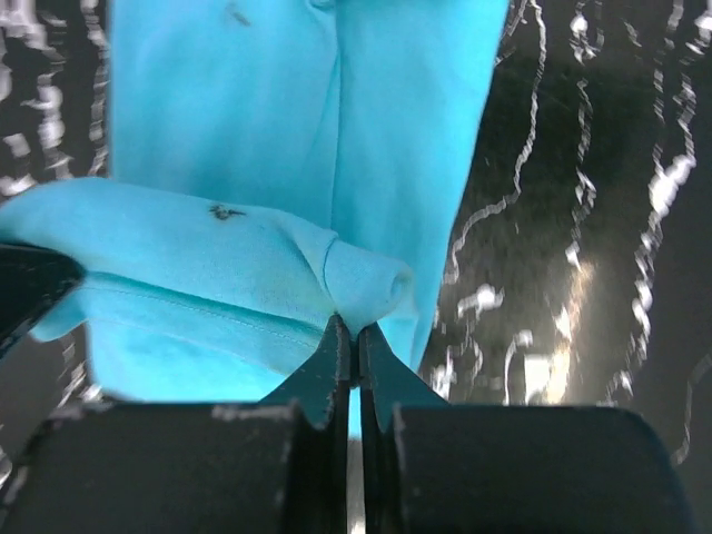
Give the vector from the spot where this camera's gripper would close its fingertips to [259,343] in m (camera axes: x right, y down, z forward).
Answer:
(-0.033, 0.005, 0.002)

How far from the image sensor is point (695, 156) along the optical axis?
0.656 ft

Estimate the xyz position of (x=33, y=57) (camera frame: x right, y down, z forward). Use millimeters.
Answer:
(-158, -104, 209)

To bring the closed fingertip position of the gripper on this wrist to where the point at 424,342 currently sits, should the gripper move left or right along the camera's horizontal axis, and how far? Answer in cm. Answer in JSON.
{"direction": "right", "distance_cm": 3.4}

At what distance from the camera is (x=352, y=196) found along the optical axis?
0.664ft

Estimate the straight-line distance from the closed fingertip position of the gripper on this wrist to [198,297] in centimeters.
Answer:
5.7

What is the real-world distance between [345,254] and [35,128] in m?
0.189

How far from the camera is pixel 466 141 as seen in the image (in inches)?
7.77

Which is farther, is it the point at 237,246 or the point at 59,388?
the point at 59,388

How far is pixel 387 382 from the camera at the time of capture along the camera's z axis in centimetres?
9.1

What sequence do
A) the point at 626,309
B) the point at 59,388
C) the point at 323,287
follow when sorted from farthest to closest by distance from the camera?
1. the point at 59,388
2. the point at 626,309
3. the point at 323,287

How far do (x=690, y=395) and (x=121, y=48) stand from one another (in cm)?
32.4

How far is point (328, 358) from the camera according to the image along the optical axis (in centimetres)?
10.5

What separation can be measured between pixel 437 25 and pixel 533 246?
0.110 metres

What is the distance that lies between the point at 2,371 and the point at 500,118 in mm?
295

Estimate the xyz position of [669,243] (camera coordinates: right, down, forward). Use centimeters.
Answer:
(14.9, -1.4, 20.7)

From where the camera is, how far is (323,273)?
13.6 centimetres

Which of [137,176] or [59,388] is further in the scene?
[59,388]

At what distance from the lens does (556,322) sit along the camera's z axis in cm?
21.7

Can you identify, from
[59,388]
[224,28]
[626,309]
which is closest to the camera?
[224,28]

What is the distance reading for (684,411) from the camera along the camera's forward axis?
0.221 metres

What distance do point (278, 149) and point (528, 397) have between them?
17.6 centimetres

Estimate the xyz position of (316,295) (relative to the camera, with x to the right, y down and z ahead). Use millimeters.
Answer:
(-14, 8, 141)

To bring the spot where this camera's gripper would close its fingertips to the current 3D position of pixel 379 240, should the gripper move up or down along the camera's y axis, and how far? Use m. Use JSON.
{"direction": "up", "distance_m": 0.034}

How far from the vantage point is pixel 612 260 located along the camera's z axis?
210mm

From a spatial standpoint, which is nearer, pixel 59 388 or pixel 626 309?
pixel 626 309
